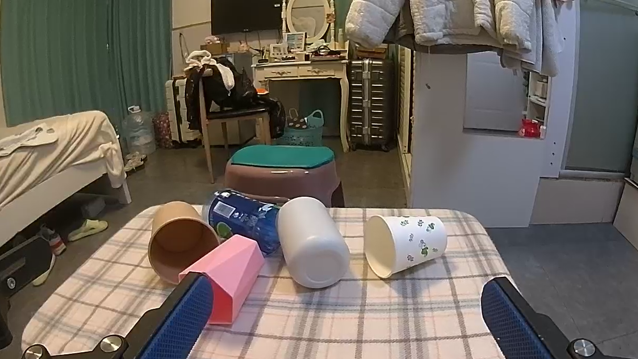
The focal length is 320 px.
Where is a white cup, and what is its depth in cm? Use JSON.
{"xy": [396, 243], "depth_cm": 32.9}
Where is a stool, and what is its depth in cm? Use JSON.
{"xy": [269, 172], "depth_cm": 83.7}
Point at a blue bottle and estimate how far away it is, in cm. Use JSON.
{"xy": [231, 212], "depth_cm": 38.9}
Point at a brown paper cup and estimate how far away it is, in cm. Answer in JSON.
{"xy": [181, 238], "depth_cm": 39.7}
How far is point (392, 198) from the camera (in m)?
1.733
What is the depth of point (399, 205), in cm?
165.5
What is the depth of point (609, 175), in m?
1.287
